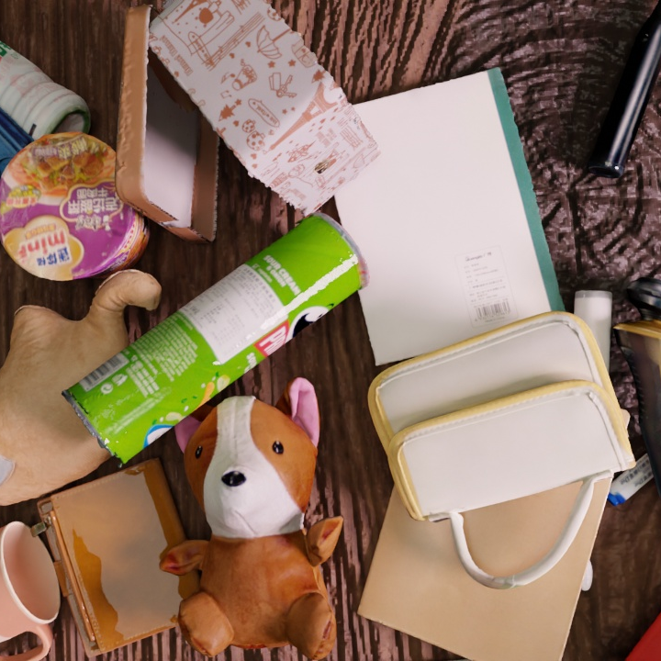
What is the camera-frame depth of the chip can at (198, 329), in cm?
62.5
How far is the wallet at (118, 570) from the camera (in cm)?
66.9
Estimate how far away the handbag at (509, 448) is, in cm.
59.8
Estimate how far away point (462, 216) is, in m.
0.658
